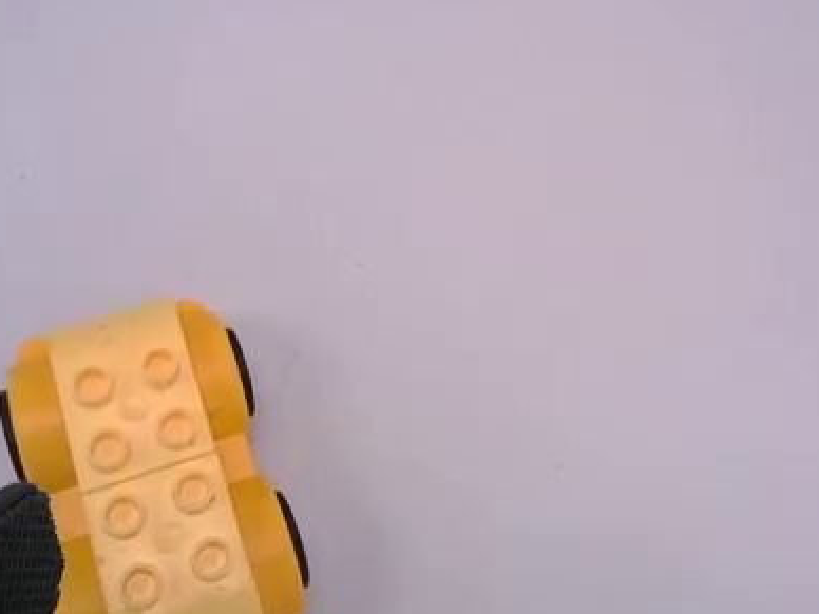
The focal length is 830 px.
Test item: indicate whether the studded orange block at (123, 408) is located left or right of the gripper. Reply in plain English. Should be left.
How far must I push the gripper forward so the fingertips line up with the studded orange block at (123, 408) in inches? Round it. Reply in plain English. Still 3 inches.
